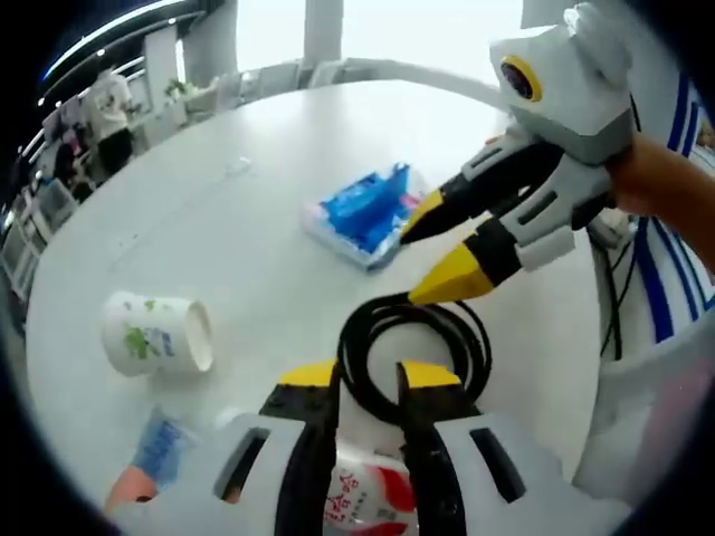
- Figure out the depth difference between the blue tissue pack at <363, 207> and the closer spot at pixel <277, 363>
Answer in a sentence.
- The blue tissue pack at <363, 207> is 2.6 inches farther back.
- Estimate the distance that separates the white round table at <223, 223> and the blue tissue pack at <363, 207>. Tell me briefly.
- Straight line: 6.9 inches.
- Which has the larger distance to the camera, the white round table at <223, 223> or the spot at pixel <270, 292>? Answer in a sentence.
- The white round table at <223, 223> lies farther out.
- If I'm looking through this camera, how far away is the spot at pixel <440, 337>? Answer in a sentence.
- Its depth is about 7.0 inches.
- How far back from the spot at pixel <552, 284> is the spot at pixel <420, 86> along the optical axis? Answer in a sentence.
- Depth difference is 41.8 inches.
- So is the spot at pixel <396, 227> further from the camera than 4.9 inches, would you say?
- Yes.
